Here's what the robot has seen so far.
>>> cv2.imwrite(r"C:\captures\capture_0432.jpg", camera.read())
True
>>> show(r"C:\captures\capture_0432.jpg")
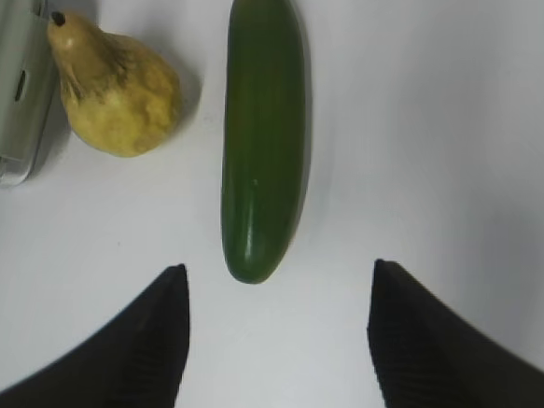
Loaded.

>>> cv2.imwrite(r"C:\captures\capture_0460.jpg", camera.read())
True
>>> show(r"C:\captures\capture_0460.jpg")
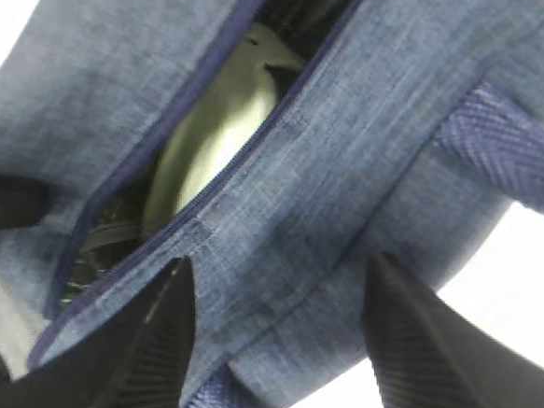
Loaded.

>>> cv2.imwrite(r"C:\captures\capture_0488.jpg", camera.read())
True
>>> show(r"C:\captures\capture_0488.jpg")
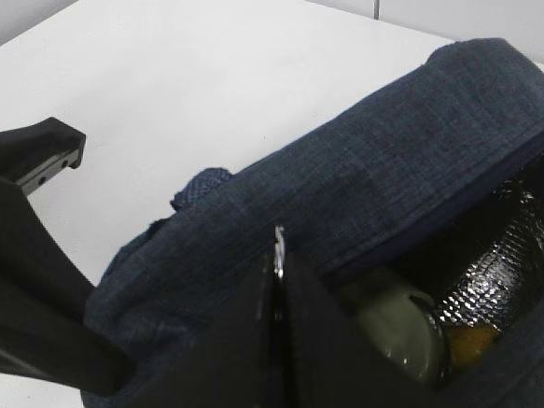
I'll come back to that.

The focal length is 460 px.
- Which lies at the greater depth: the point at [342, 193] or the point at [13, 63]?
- the point at [13, 63]
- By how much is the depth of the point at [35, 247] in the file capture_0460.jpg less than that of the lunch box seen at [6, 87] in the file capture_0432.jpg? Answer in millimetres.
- 81 mm
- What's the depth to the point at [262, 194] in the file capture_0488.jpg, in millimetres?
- 139 mm
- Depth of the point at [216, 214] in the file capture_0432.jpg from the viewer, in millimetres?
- 292 mm
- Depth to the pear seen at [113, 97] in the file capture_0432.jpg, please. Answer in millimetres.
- 245 mm
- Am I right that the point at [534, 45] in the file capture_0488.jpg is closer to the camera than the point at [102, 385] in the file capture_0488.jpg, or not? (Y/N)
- N
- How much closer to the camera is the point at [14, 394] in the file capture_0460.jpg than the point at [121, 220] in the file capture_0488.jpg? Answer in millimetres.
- 352 mm
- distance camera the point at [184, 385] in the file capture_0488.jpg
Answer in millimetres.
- 67 mm
